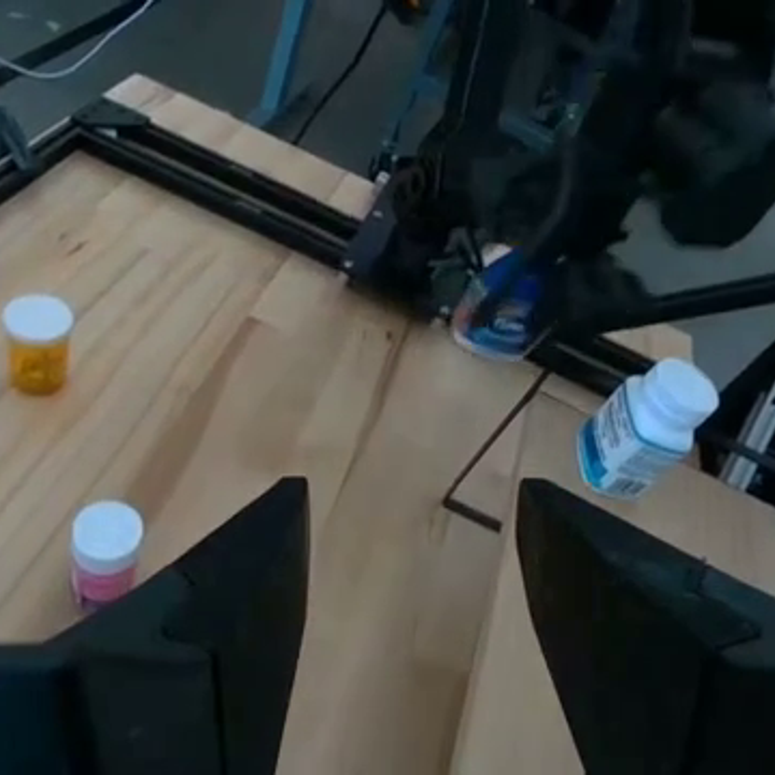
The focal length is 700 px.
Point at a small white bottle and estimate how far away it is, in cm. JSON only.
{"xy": [636, 440], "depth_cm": 39.6}
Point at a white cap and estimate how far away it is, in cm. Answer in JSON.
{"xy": [108, 528], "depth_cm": 39.6}
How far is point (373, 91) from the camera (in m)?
3.150
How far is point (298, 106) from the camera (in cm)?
285.4
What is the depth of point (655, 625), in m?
0.067
